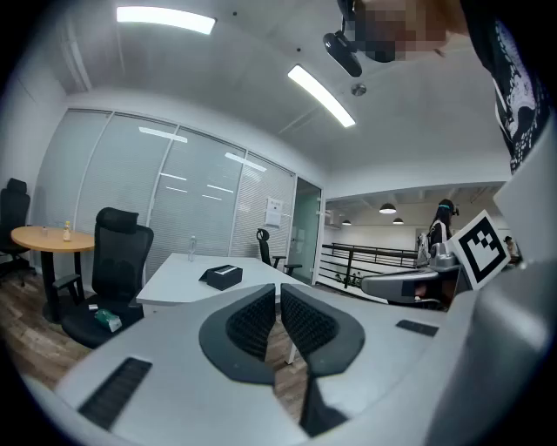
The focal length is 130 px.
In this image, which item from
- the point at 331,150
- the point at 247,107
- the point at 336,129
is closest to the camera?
the point at 247,107

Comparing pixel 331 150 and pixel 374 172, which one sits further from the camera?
pixel 331 150

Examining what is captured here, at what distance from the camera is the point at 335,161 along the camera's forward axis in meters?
3.04

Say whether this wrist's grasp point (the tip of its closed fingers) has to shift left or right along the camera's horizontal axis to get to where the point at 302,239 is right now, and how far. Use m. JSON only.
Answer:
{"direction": "right", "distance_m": 0.571}

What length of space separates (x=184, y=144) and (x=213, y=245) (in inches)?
57.55

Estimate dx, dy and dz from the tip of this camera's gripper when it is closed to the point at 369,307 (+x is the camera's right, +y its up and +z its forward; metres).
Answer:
(0.048, 0.002, -0.048)

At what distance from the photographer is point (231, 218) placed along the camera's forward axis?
1815 mm

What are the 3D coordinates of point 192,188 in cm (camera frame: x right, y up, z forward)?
(-109.7, 44.8, 151.4)

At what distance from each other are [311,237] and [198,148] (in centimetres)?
274.2

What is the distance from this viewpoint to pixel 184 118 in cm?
137.5

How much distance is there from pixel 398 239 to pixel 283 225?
17.199 feet

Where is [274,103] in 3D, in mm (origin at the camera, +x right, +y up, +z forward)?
(-47, 2335, 2035)

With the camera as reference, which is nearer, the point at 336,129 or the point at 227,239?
the point at 227,239

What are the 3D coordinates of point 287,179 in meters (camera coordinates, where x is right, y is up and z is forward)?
(0.204, 0.845, 2.443)

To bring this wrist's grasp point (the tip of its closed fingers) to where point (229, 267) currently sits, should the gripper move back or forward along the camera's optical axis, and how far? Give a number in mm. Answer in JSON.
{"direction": "forward", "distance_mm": 707}

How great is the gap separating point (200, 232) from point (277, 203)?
131.3 cm

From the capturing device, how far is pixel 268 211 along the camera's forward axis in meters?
2.18

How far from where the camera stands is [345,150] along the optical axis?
2.83 m

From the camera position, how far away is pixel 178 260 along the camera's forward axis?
3.197 ft

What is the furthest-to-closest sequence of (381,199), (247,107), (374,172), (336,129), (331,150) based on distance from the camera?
(381,199)
(331,150)
(336,129)
(374,172)
(247,107)

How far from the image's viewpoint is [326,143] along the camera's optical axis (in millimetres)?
3036

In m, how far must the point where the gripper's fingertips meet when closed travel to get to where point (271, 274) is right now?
1.06

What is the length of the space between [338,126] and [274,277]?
3.26m

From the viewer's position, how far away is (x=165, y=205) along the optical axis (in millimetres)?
1322

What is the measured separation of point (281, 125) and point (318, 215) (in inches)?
85.86

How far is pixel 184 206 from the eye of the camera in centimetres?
146.1
